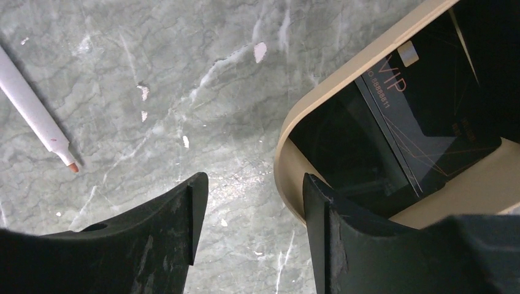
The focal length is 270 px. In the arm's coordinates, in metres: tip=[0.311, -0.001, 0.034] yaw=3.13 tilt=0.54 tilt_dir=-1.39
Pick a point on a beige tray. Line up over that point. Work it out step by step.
Beige tray: at (482, 191)
Where the gripper would land: (261, 159)
Offset right in the picture ≈ 0.130 m
Offset up in the picture ≈ -0.007 m
Picture right, in the arm's axes = (cos(yaw), sin(yaw)) = (cos(3.13), sin(3.13)) = (-1.000, 0.012)
Picture up, in the arm's axes = (-sin(yaw), cos(yaw)) = (-0.012, -1.000)
Move = offset right × picture right + offset up × picture up = 0.130 × (-1.000, 0.012) + (-0.007) × (-0.012, -1.000) = (-0.130, 0.009) m
New position = tip + move = (0.311, -0.001) + (-0.130, 0.009) = (0.181, 0.008) m
Distance to move = √((-0.130)² + 0.009²) = 0.130 m
Lined up already (within 0.02 m)? 0.130 ≥ 0.02, so no
